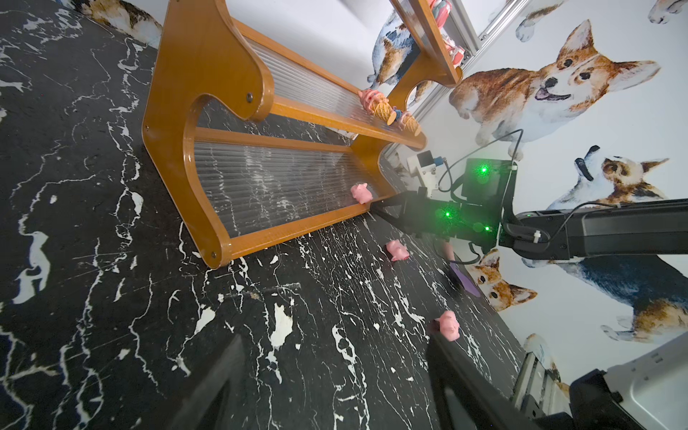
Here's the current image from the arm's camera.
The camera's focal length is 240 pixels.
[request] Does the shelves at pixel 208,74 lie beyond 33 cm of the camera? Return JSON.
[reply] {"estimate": false}
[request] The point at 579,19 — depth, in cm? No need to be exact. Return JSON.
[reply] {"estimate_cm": 62}
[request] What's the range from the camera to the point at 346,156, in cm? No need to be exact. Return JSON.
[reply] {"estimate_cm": 64}
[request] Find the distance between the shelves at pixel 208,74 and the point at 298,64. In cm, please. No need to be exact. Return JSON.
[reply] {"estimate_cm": 16}
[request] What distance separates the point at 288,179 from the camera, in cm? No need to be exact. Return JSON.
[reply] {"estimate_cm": 41}
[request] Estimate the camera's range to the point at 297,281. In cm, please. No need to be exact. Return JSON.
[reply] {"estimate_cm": 30}
